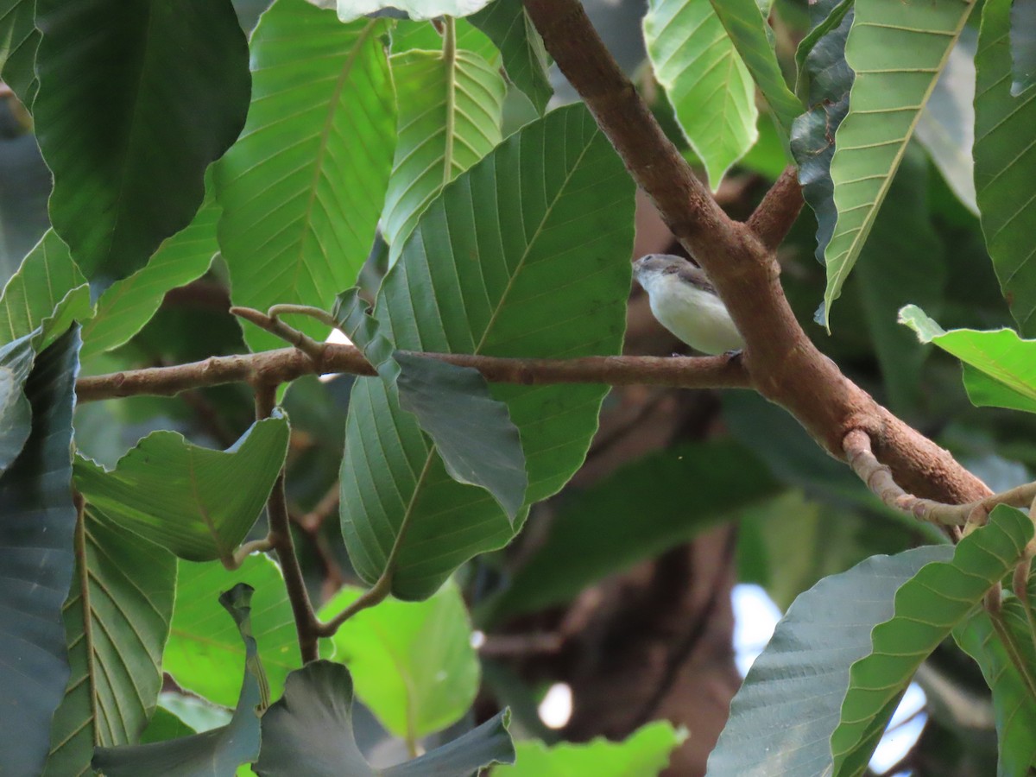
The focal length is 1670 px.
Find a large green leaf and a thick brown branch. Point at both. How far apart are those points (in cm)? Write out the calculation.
Large green leaf: at (490, 312), depth ~ 76.6 cm
Thick brown branch: at (356, 366), depth ~ 71.7 cm
Offset in the image plane ~ 6.2 cm
Depth offset = 76.6 - 71.7 = 4.9 cm
Total distance = sqrt(offset in the image plane**2 + depth offset**2) = sqrt(6.2**2 + 4.9**2) = 7.9 cm
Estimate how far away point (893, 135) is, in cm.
66.2
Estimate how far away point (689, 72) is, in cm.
87.3
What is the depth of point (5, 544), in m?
0.669
